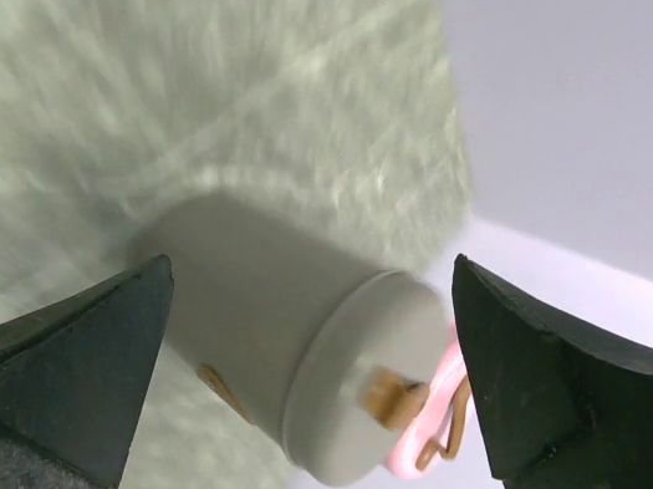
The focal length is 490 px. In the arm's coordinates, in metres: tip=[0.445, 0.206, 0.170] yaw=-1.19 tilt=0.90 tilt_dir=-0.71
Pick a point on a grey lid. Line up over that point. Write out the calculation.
Grey lid: pixel (389, 325)
Where the gripper would land: (78, 141)
Gap right in the image ≈ 0.055 m
Gap up in the image ≈ -0.064 m
Image right, in the arm's axes = (cos(yaw), sin(yaw)) = (cos(-1.19), sin(-1.19)) = (0.372, -0.928)
Image up, in the arm's axes = (-sin(yaw), cos(yaw)) = (0.928, 0.372)
Move = gap right · image right + gap up · image up = 0.055 · (0.372, -0.928) + (-0.064) · (0.928, 0.372) = (-0.039, -0.075) m
New position = tip + move = (0.445, 0.206) + (-0.039, -0.075) = (0.406, 0.131) m
Distance to move = √((-0.039)² + (-0.075)²) = 0.085 m
Lined up before the move (within 0.02 m)? 0.085 ≥ 0.02, so no
